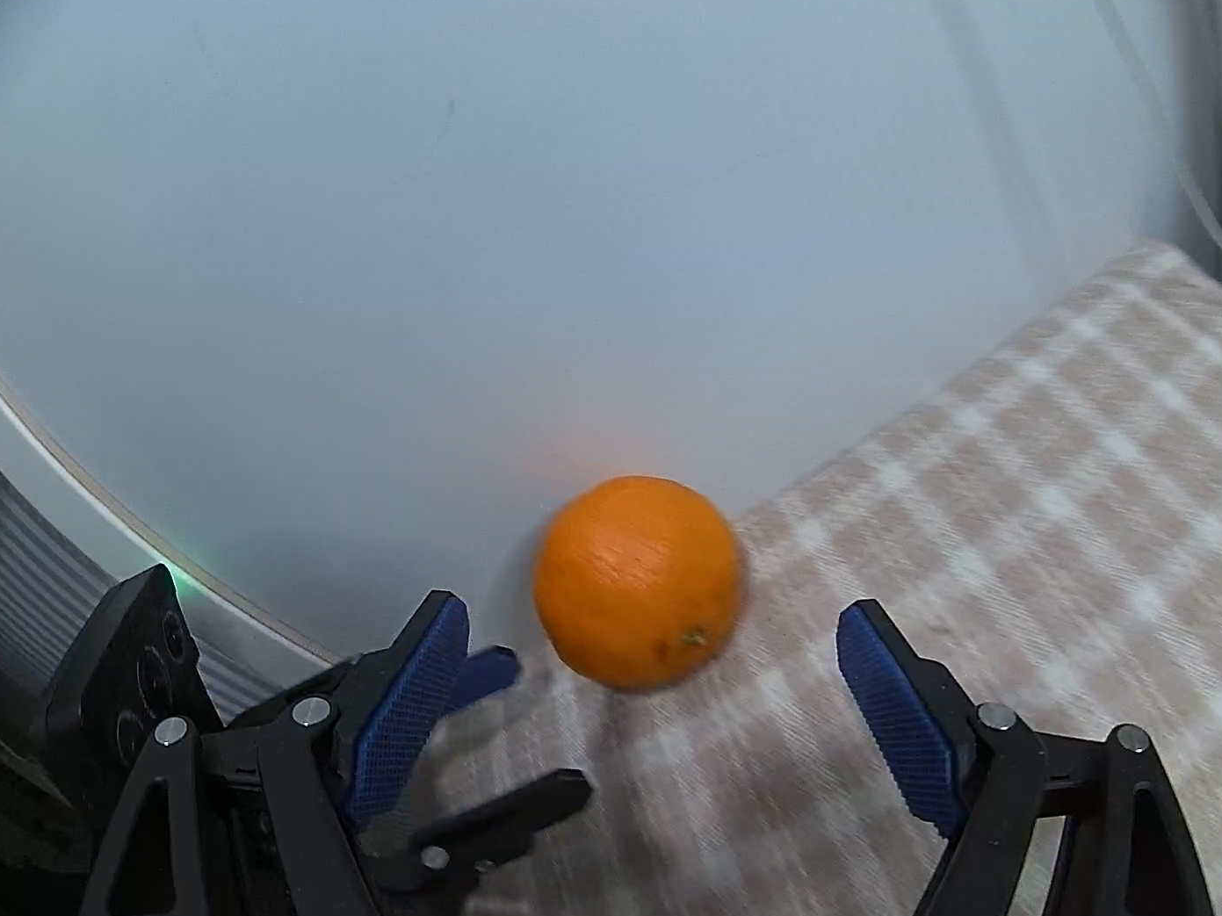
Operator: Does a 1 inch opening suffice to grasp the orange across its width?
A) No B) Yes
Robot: A
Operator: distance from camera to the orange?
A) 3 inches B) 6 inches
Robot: B
